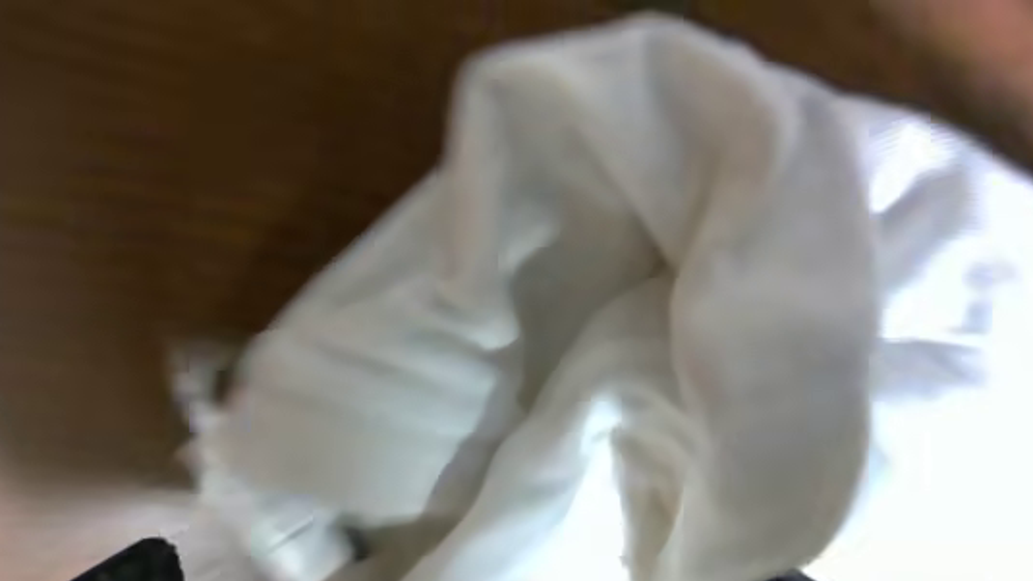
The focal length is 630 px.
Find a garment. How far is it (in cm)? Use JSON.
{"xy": [709, 261], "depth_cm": 7.8}
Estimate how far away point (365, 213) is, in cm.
9.8
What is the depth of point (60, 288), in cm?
9.1
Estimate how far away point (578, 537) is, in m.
0.101
